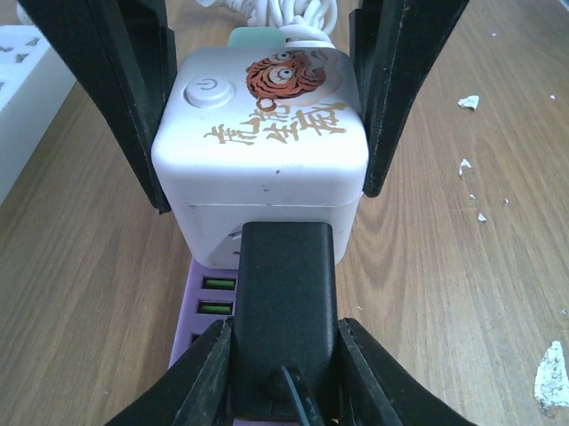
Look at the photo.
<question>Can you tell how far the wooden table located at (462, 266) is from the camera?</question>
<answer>around 16.8 cm</answer>
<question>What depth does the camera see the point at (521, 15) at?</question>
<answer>around 30.7 cm</answer>
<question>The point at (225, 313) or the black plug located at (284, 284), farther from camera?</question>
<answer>the point at (225, 313)</answer>
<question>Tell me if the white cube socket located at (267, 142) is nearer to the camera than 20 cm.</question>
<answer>yep</answer>
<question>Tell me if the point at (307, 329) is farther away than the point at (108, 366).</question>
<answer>nope</answer>
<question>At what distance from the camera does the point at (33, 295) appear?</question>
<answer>around 16.0 cm</answer>
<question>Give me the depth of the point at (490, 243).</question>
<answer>around 17.5 cm</answer>
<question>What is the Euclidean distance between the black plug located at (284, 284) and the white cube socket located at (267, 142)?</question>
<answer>around 3.6 cm</answer>
